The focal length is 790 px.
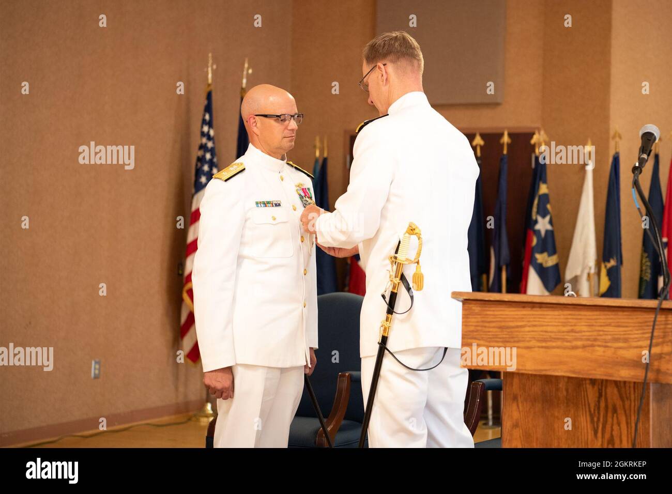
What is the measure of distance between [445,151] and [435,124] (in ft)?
0.31

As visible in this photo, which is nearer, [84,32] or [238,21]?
[84,32]

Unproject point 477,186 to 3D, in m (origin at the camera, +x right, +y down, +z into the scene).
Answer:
(1.19, -0.51, 6.59)

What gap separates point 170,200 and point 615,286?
11.2ft

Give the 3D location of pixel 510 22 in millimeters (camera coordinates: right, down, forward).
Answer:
(1515, -1951, 6824)

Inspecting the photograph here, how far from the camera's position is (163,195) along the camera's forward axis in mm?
5898

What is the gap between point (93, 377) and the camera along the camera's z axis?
5.22 meters

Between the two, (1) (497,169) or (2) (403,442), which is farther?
(1) (497,169)

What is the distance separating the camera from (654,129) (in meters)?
1.86

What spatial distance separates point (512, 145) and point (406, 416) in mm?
4936

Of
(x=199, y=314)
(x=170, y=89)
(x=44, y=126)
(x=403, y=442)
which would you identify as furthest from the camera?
(x=170, y=89)

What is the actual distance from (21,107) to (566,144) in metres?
4.21

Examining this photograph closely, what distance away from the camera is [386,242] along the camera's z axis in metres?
2.23

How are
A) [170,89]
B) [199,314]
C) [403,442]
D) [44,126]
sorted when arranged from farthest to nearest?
1. [170,89]
2. [44,126]
3. [199,314]
4. [403,442]

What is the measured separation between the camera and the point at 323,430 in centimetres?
302

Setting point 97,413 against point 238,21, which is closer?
point 97,413

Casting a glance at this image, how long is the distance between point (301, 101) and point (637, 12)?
307cm

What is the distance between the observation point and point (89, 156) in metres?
5.12

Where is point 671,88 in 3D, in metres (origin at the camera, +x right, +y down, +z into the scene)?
(2.68, -1.26, 6.27)

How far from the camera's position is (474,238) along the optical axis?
6398mm

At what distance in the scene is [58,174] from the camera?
192 inches

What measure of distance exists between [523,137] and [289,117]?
4414 mm

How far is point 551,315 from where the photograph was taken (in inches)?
67.6
